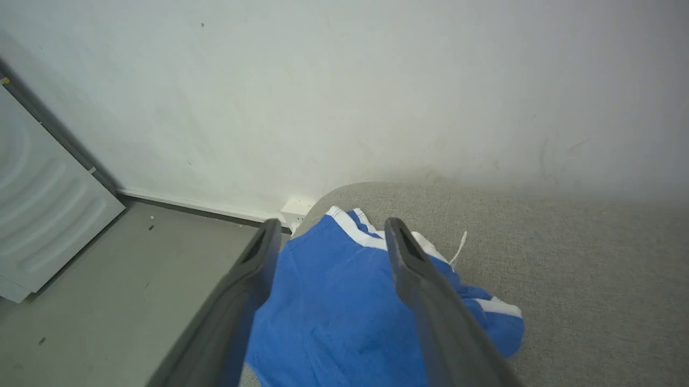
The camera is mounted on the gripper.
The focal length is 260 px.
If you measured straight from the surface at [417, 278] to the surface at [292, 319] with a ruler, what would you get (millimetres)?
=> about 204 millimetres
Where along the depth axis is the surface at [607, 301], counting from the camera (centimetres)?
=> about 19.2 centimetres
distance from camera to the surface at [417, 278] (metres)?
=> about 0.077 metres
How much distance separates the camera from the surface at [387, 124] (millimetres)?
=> about 437 millimetres
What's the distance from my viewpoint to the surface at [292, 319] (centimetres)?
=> about 24.3 centimetres
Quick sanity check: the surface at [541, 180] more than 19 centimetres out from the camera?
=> yes
